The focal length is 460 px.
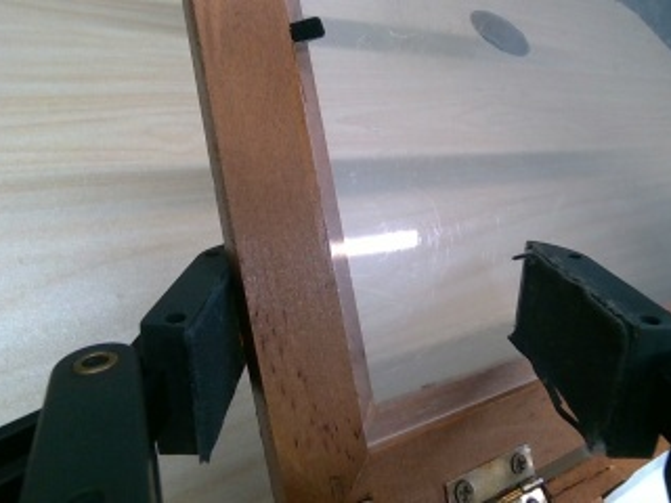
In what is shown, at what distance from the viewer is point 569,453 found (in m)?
0.088

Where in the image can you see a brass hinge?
(498, 489)

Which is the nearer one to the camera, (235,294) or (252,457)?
(235,294)

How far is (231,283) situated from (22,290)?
0.277 ft

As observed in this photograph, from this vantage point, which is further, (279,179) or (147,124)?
(147,124)

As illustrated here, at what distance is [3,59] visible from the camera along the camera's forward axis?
168 millimetres

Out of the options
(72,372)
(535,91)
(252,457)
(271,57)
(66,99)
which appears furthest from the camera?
(535,91)

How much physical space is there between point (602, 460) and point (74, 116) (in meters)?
0.189

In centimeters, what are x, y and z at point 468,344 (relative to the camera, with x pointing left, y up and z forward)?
(-5.0, -3.5, 17.0)

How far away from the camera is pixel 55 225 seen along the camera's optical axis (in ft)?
0.468

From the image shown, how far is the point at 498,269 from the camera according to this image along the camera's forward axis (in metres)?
0.196

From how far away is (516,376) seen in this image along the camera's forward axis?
100mm

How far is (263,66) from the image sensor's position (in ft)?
0.286

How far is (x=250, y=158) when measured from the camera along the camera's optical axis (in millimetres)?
83

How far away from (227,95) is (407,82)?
189mm

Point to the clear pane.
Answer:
(533, 158)

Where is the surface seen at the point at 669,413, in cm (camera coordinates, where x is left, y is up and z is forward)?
(-5.0, -2.4, 6.6)

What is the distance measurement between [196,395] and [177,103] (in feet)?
0.486

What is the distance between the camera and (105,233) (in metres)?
0.147
